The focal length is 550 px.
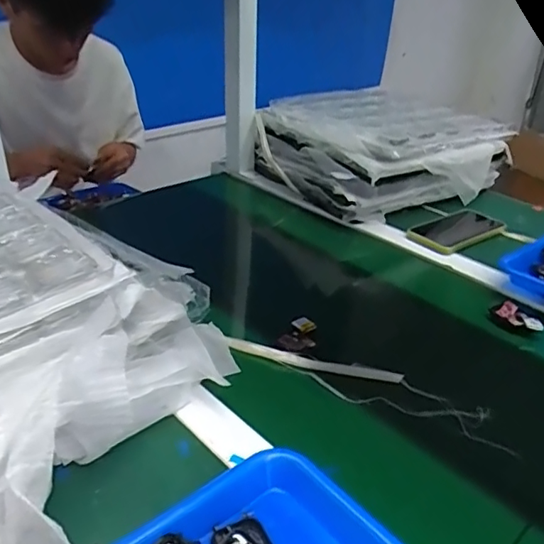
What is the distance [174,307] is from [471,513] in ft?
1.214

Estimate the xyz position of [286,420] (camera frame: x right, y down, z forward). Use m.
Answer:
(0.015, 0.158, 0.581)

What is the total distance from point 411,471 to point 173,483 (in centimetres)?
27.0

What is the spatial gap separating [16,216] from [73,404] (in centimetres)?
24.5

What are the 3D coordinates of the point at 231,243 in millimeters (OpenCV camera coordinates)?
(-82, -58, 1098)

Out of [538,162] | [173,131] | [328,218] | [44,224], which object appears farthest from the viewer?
[538,162]

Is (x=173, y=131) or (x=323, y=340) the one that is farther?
(x=173, y=131)

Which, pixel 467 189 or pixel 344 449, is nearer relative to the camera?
pixel 344 449

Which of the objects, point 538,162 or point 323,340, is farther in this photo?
point 538,162

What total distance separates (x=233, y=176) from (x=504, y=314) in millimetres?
549

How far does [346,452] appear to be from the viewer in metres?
0.585

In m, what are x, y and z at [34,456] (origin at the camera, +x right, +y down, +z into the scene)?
(-0.144, 0.112, 0.332)

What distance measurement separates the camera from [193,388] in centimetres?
50.4

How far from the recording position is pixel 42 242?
0.466m

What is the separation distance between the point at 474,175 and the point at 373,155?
0.643ft

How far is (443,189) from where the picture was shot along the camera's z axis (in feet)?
2.905

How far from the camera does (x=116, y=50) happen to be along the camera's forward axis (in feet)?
3.626

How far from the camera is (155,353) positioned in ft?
1.483

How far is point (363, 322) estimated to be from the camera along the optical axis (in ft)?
3.009

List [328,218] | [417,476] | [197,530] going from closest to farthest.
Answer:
[197,530], [417,476], [328,218]

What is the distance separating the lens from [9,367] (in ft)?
1.221

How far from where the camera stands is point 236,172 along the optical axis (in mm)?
1013

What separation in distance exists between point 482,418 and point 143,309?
1.046 feet
